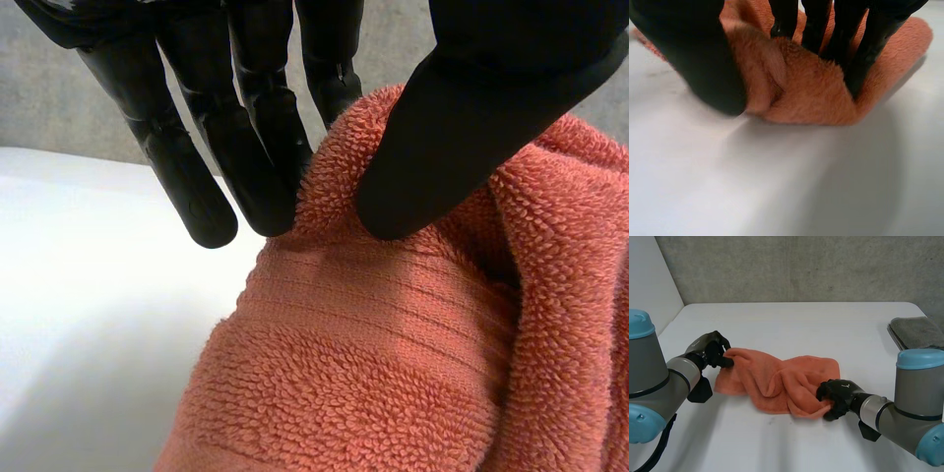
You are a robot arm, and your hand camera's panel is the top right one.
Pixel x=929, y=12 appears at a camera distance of thirty-eight centimetres.
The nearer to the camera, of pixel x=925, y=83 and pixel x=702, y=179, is pixel x=702, y=179.
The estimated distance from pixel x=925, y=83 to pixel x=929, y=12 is thirty-two centimetres.
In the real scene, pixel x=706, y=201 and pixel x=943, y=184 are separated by fourteen centimetres, point to point.
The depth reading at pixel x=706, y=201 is twelve centimetres.
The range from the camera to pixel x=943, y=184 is eleven centimetres.
